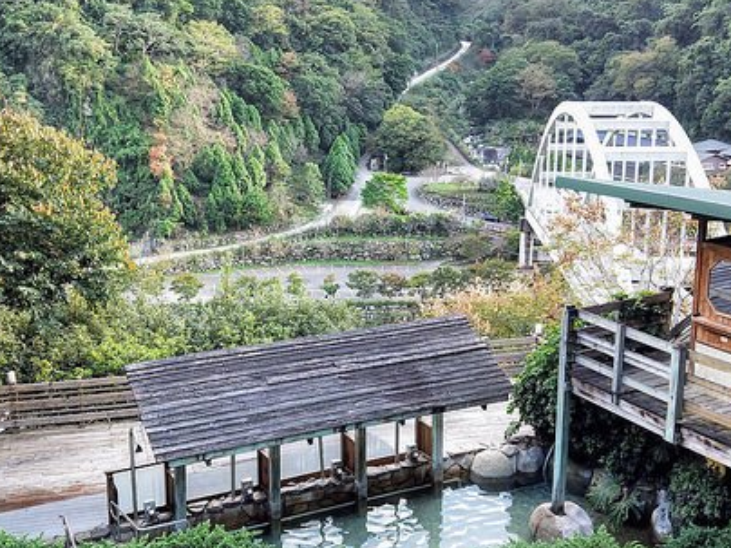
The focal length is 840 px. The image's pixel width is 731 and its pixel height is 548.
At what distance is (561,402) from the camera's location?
9229mm

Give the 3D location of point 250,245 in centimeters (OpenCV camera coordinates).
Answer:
(-588, -148, 4289)

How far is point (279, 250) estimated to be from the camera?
42372 millimetres

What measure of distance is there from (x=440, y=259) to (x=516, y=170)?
14.5 meters

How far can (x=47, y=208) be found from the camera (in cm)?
1164

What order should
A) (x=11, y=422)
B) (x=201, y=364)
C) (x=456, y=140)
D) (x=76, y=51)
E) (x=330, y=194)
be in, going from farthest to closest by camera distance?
(x=456, y=140), (x=330, y=194), (x=76, y=51), (x=11, y=422), (x=201, y=364)

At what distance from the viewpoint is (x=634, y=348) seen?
9.94m

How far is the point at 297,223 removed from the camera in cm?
4747

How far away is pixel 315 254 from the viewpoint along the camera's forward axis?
4268 centimetres

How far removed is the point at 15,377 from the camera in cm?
1179

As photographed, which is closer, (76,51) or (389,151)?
(76,51)

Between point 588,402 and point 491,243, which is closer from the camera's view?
point 588,402

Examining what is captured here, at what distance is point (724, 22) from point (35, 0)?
4297 cm

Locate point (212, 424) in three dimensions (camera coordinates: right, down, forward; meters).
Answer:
(-1.57, 1.54, 8.58)

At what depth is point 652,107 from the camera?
32.5 m

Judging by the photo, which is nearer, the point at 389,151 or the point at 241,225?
the point at 241,225

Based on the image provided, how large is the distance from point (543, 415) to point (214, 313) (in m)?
6.25

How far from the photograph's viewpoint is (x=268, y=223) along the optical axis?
151 ft

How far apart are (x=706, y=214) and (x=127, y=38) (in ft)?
133

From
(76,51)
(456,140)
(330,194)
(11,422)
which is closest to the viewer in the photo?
(11,422)

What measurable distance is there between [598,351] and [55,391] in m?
7.26

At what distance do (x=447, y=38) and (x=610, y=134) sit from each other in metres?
49.4

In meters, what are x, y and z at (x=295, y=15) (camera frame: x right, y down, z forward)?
(-4.83, -17.87, 58.17)
